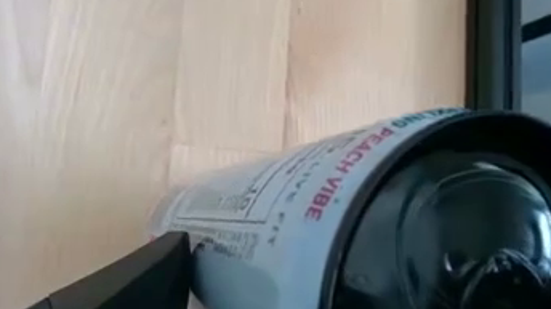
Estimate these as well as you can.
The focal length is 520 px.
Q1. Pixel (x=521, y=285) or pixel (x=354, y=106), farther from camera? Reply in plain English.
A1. Looking at pixel (x=521, y=285) and pixel (x=354, y=106), the one further back is pixel (x=354, y=106).

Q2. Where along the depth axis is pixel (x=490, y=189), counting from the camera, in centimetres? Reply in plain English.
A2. Along the camera's viewing axis, pixel (x=490, y=189) is 8.4cm out.

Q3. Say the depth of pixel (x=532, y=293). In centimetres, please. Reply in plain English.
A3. From the viewpoint of this photo, pixel (x=532, y=293) is 8.2cm away.

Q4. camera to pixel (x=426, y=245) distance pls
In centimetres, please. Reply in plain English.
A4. The camera depth at pixel (x=426, y=245) is 8.0cm.

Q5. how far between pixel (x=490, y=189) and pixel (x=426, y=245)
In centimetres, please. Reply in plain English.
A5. The segment joining pixel (x=490, y=189) and pixel (x=426, y=245) has a length of 1.5cm.

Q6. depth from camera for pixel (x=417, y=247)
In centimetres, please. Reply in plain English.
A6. The camera sees pixel (x=417, y=247) at a depth of 8.0cm.

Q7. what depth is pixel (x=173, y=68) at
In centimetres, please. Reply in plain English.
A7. The z-distance from the camera to pixel (x=173, y=68) is 21.9cm.

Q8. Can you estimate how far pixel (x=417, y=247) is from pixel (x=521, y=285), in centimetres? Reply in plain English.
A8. The estimated distance from pixel (x=417, y=247) to pixel (x=521, y=285) is 1.9cm.

